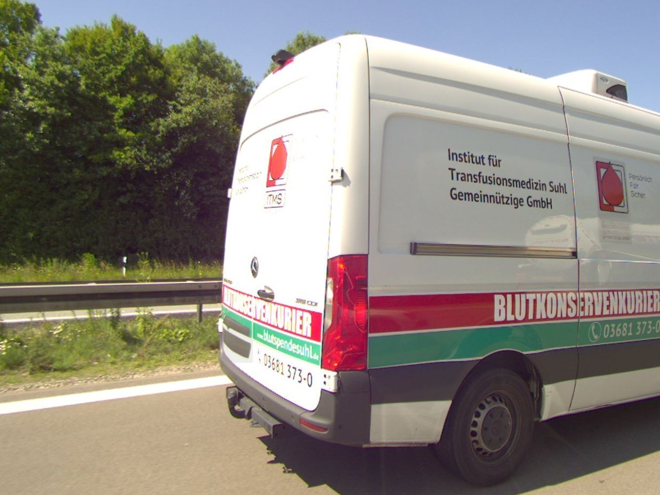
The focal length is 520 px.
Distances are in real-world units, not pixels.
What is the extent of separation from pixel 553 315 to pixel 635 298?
97 cm

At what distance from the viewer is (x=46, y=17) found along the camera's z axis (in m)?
2.05

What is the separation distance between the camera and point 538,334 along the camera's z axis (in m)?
3.34

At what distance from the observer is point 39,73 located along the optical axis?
6.62 feet

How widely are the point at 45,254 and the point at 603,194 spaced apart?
1012 inches

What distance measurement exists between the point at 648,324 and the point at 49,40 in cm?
425

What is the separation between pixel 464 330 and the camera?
3.13m

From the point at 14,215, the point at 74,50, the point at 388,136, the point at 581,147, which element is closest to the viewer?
the point at 74,50

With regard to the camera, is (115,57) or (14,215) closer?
(115,57)

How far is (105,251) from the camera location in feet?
87.3

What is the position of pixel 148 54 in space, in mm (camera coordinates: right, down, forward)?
(-784, -802, 2227)

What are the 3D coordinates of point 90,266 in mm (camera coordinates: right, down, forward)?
(-11344, 852, 24791)

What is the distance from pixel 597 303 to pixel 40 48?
3.62 m

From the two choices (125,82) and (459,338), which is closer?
(125,82)

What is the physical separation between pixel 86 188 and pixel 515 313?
26.2 metres

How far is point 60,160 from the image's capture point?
85.4 feet

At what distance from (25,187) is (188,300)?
28.3 meters

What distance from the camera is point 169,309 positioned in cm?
216

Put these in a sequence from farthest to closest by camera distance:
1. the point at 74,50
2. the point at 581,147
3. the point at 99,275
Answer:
the point at 99,275, the point at 581,147, the point at 74,50

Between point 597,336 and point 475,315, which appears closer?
point 475,315

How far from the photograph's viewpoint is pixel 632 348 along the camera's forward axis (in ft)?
12.4

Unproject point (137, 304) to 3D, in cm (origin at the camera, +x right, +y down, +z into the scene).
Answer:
(-80, 23, 218)

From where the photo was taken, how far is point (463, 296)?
9.97 ft
